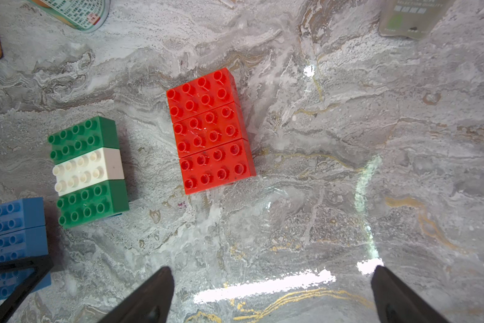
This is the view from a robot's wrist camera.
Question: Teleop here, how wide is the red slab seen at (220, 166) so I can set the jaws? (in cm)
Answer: 3.2 cm

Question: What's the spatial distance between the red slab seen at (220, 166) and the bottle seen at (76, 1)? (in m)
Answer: 0.253 m

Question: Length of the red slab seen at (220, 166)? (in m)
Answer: 0.066 m

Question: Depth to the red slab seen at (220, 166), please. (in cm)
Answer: 18.3 cm

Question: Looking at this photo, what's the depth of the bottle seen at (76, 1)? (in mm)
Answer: 234 mm

